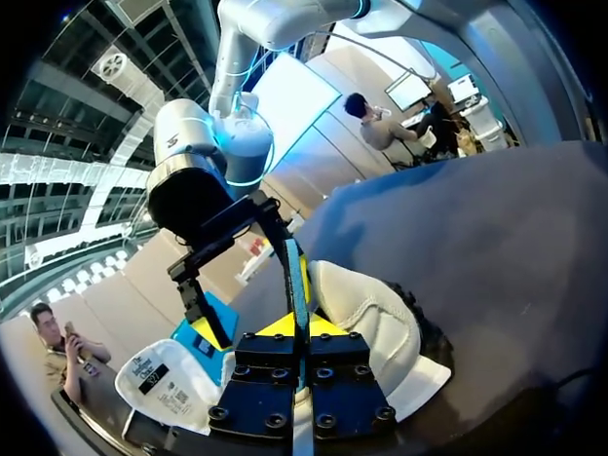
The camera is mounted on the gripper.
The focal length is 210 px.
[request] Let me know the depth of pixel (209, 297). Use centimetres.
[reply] 59.1 centimetres
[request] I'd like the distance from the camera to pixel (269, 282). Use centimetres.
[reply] 66.8 centimetres
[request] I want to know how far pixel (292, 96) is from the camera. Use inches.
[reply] 58.5 inches
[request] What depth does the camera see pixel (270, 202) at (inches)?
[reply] 7.3 inches
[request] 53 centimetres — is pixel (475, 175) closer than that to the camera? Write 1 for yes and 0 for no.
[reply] 1
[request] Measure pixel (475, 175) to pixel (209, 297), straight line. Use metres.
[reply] 0.737 metres
